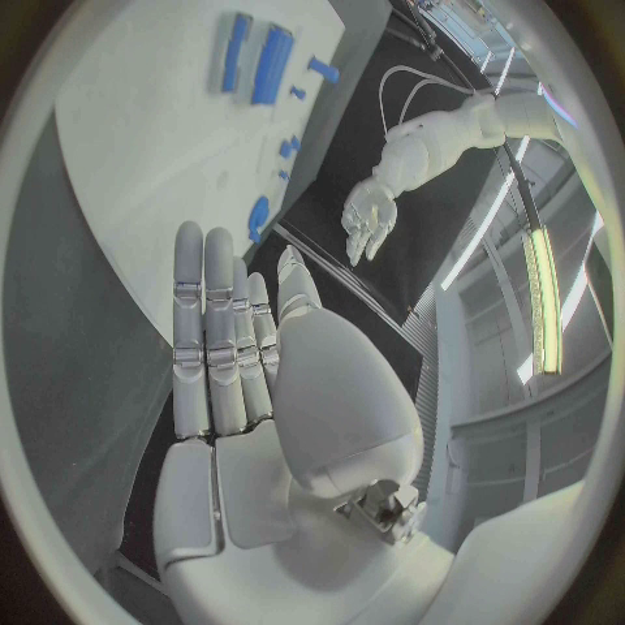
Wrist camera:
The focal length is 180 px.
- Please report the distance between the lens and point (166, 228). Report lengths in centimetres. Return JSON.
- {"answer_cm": 11.8}
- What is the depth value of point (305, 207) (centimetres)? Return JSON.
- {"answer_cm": 99.2}
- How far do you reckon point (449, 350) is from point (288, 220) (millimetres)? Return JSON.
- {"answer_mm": 2064}
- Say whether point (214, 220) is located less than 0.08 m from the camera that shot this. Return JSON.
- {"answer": false}
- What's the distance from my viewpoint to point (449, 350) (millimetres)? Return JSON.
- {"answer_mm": 1636}
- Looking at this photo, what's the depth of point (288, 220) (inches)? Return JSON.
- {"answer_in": 41.5}
